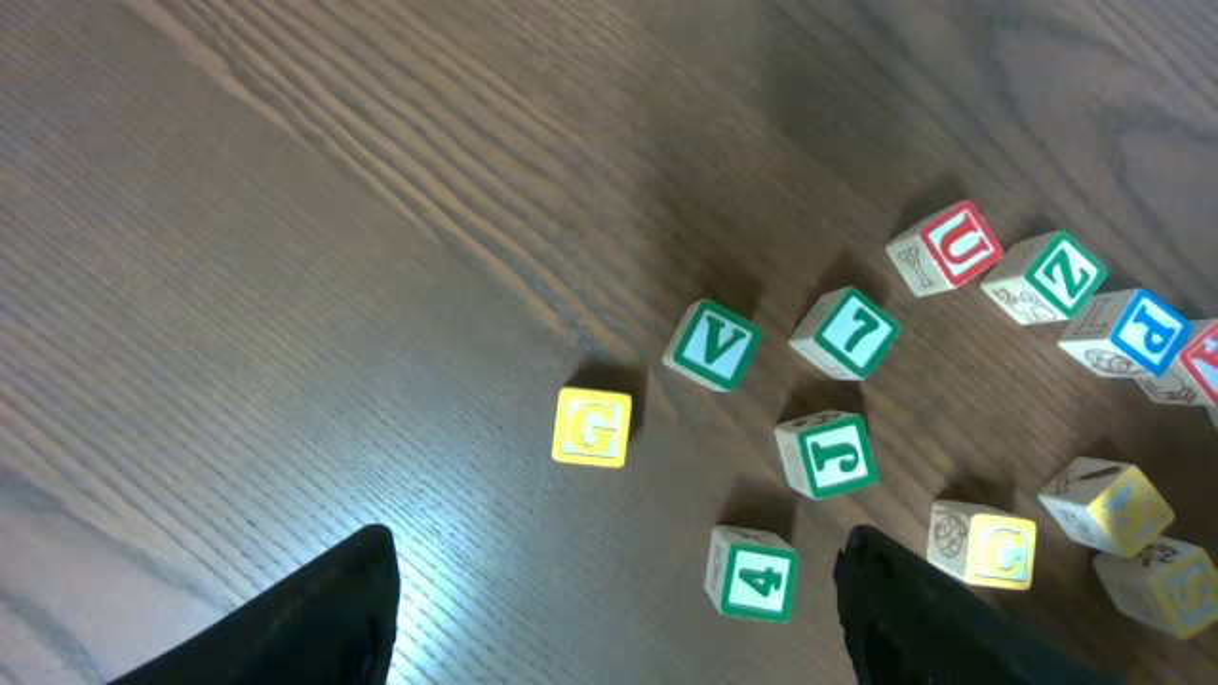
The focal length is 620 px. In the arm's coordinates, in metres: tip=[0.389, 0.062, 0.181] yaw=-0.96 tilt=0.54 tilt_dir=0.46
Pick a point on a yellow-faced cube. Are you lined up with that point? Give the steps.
Yellow-faced cube: pixel (594, 410)
Where the gripper would land: (575, 455)
Error right in the picture: about 0.008 m
Error up in the picture: about 0.018 m
Picture right, in the arm's axes = (cos(yaw), sin(yaw)) = (cos(-0.96), sin(-0.96)) = (0.574, -0.819)
Picture up, in the arm's axes = (-sin(yaw), cos(yaw)) = (0.819, 0.574)
Move = error right * picture right + error up * picture up = 0.008 * (0.574, -0.819) + 0.018 * (0.819, 0.574) = (0.019, 0.004) m
Target = tip + move = (0.389, 0.062) + (0.019, 0.004) = (0.408, 0.066) m
Distance to move = sqrt(0.019^2 + 0.004^2) = 0.019 m
Lined up (within 0.02 m)? 0.019 < 0.02, so yes
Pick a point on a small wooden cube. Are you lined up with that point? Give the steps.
Small wooden cube: pixel (754, 560)
Where the gripper would land: (575, 455)
Error right in the picture: about 0.074 m
Error up in the picture: about -0.044 m
Picture right, in the arm's axes = (cos(yaw), sin(yaw)) = (cos(-0.96), sin(-0.96)) = (0.574, -0.819)
Picture up, in the arm's axes = (-sin(yaw), cos(yaw)) = (0.819, 0.574)
Move = error right * picture right + error up * picture up = 0.074 * (0.574, -0.819) + (-0.044) * (0.819, 0.574) = (0.006, -0.086) m
Target = tip + move = (0.389, 0.062) + (0.006, -0.086) = (0.395, -0.024) m
Distance to move = sqrt(0.006^2 + (-0.086)^2) = 0.086 m
Lined up (within 0.02 m)? 0.086 >= 0.02, so no
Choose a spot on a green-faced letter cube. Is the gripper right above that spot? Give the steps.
Green-faced letter cube: pixel (847, 332)
Where the gripper would land: (575, 455)
Error right in the picture: about 0.114 m
Error up in the picture: about 0.052 m
Picture right, in the arm's axes = (cos(yaw), sin(yaw)) = (cos(-0.96), sin(-0.96)) = (0.574, -0.819)
Picture up, in the arm's axes = (-sin(yaw), cos(yaw)) = (0.819, 0.574)
Move = error right * picture right + error up * picture up = 0.114 * (0.574, -0.819) + 0.052 * (0.819, 0.574) = (0.108, -0.064) m
Target = tip + move = (0.389, 0.062) + (0.108, -0.064) = (0.497, -0.002) m
Distance to move = sqrt(0.108^2 + (-0.064)^2) = 0.126 m
Lined up (within 0.02 m)? 0.126 >= 0.02, so no
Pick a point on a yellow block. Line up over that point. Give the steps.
Yellow block: pixel (1003, 533)
Where the gripper would land: (575, 455)
Error right in the picture: about 0.183 m
Error up in the picture: about -0.033 m
Picture right, in the arm's axes = (cos(yaw), sin(yaw)) = (cos(-0.96), sin(-0.96)) = (0.574, -0.819)
Picture up, in the arm's axes = (-sin(yaw), cos(yaw)) = (0.819, 0.574)
Move = error right * picture right + error up * picture up = 0.183 * (0.574, -0.819) + (-0.033) * (0.819, 0.574) = (0.078, -0.169) m
Target = tip + move = (0.389, 0.062) + (0.078, -0.169) = (0.467, -0.107) m
Distance to move = sqrt(0.078^2 + (-0.169)^2) = 0.186 m
Lined up before moving (within 0.02 m)? 0.186 >= 0.02, so no
